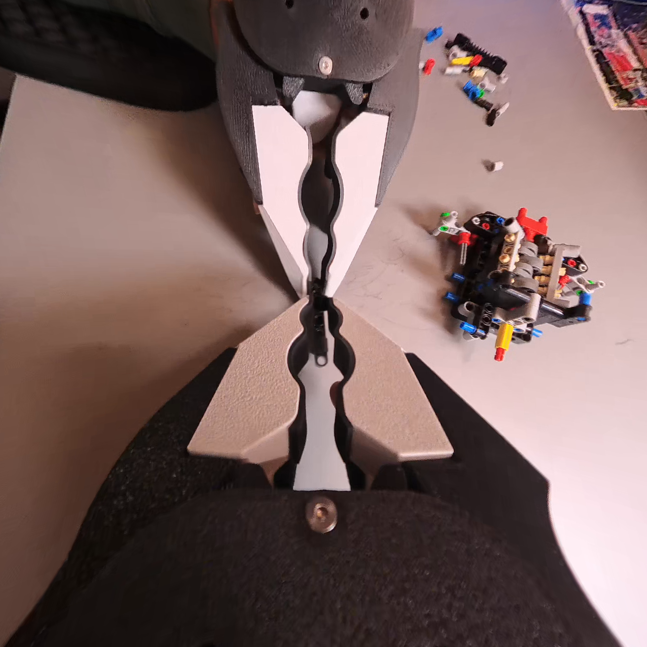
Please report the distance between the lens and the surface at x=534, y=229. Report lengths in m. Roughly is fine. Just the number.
0.19
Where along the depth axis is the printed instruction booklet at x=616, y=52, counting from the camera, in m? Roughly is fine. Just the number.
0.29
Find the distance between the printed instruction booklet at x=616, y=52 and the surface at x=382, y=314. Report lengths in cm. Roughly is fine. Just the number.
41
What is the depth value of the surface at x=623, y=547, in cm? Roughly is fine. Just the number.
17
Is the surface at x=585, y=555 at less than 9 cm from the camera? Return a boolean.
false
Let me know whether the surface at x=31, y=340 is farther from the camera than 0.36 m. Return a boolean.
false
